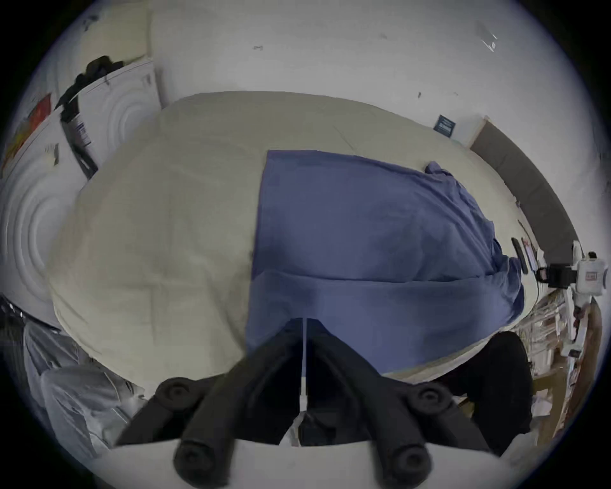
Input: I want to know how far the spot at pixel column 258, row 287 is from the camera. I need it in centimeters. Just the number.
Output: 20.5
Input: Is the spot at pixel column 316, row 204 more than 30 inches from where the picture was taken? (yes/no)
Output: No
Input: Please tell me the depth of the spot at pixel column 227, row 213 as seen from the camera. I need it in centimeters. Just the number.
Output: 25.7
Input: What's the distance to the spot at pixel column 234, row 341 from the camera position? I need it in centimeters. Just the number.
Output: 17.3
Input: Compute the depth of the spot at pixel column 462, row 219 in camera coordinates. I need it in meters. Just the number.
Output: 0.333
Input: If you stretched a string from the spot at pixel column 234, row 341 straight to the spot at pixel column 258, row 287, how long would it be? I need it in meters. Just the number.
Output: 0.069
